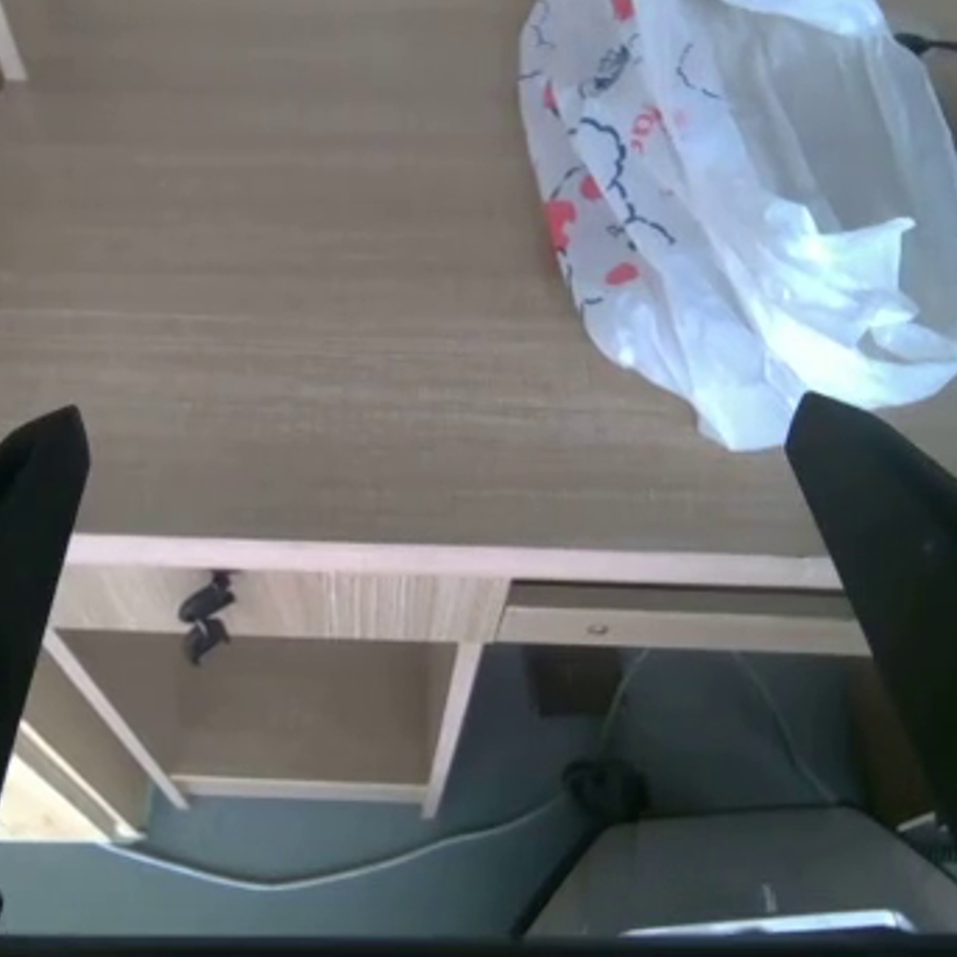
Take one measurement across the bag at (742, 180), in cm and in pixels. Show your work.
Real span ≈ 21.8 cm
Opposite edges: (551, 231), (948, 127)
Span in pixels = √((948 − 551)² + (231 − 127)²) = 410 px
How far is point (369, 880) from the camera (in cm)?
96.3
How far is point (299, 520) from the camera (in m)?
0.399
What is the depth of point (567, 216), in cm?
45.8
